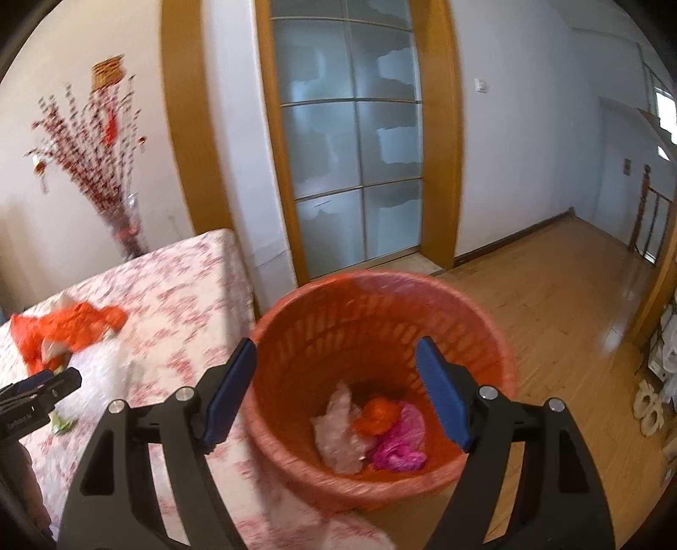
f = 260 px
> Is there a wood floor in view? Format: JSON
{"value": true}
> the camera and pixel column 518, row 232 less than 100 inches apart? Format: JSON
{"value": true}
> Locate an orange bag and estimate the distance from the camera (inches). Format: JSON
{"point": [377, 415], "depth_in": 14.7}
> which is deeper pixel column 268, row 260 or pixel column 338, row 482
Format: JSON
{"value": "pixel column 268, row 260"}
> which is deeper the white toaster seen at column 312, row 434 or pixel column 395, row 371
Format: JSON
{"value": null}
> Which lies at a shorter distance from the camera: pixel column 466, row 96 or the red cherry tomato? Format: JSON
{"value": null}
